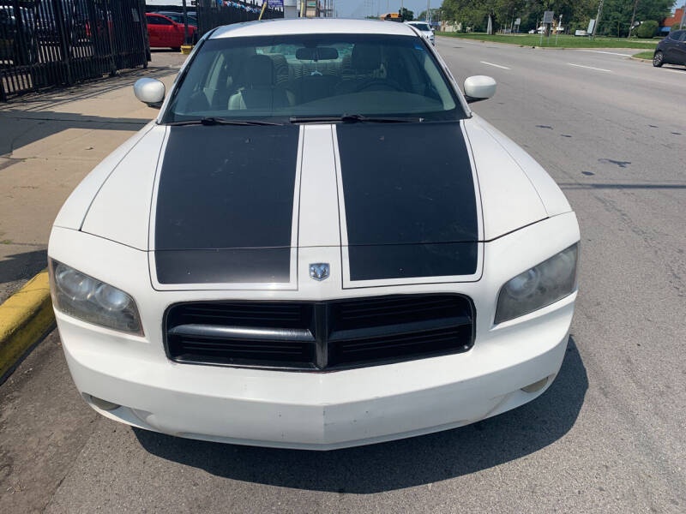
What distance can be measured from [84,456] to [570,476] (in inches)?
77.8

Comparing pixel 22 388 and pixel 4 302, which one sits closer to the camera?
pixel 22 388

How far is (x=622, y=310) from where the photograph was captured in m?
3.46

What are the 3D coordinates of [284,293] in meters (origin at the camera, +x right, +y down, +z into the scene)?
(-0.20, 0.12, 1.87)

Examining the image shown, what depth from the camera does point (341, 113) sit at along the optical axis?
3135 millimetres

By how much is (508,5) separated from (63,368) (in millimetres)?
86294

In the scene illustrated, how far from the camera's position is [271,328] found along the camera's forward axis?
6.33ft

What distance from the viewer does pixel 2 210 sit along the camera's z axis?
189 inches

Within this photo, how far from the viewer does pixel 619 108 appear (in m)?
11.0

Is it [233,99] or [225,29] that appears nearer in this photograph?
[233,99]

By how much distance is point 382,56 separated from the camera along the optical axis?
359cm

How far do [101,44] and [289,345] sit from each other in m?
14.1

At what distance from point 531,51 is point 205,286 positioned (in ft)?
114

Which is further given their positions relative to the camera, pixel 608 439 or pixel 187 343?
pixel 608 439

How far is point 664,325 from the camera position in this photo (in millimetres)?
3285

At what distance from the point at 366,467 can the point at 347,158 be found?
1.33 m

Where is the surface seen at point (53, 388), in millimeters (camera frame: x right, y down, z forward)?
(-1426, 649, 2742)

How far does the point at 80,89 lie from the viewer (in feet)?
38.6

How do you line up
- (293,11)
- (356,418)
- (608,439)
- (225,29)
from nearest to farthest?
1. (356,418)
2. (608,439)
3. (225,29)
4. (293,11)

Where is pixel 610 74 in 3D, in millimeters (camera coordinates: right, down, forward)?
(8715, -5954, 18094)

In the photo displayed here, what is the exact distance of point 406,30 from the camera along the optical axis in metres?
3.90

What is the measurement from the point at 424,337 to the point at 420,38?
261 centimetres

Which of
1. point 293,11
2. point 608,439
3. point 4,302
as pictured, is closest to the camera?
point 608,439
